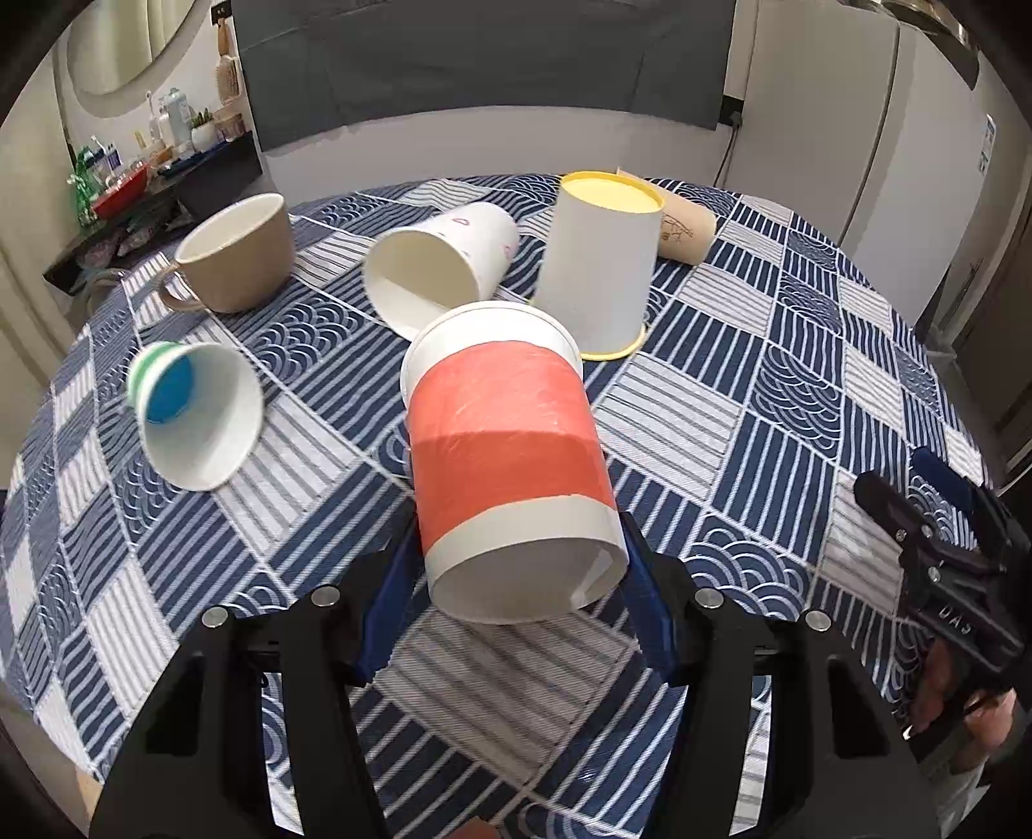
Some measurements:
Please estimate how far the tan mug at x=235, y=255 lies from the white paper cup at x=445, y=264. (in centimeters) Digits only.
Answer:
16.0
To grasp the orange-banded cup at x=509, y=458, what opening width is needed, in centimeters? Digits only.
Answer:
5.3
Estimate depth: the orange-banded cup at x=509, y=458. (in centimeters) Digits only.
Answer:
9.6
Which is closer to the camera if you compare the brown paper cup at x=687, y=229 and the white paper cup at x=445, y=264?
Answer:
white paper cup
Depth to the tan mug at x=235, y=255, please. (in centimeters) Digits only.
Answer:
20.8
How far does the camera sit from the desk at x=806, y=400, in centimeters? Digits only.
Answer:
21.5
